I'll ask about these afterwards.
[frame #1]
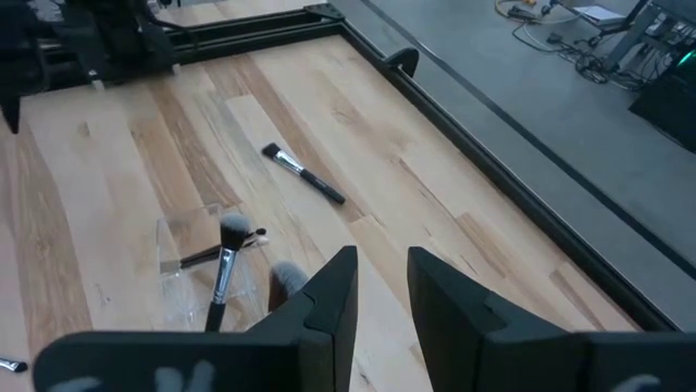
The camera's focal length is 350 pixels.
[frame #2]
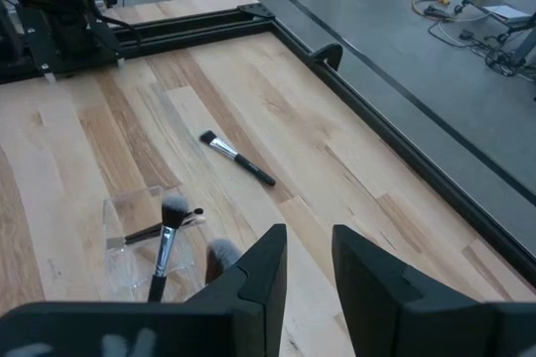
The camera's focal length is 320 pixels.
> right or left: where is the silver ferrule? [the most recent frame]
left
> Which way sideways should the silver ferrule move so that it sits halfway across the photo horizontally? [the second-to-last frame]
right
